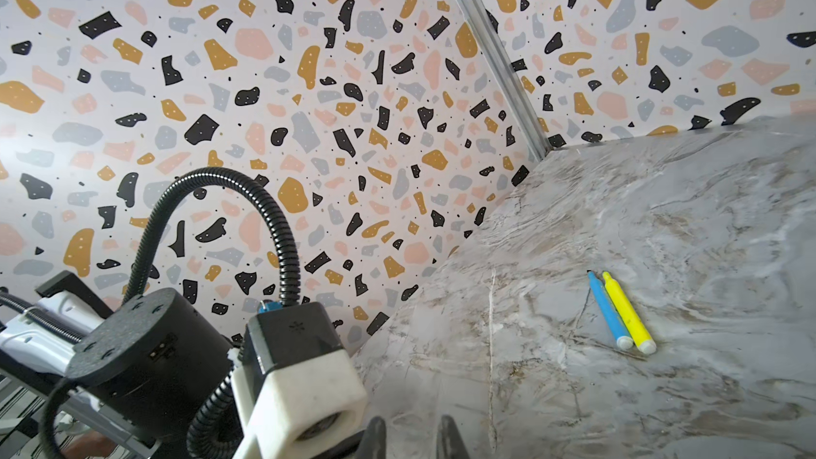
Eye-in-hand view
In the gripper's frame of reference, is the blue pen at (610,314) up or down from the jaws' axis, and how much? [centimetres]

13.8 centimetres down.

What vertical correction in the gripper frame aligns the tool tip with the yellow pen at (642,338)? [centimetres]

13.4 centimetres down.

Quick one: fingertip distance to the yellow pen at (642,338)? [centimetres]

32.7 centimetres.

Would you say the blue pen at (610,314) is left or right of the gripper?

Right.

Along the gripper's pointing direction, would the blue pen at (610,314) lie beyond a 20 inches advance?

No.

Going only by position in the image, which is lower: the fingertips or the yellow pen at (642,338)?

The fingertips.

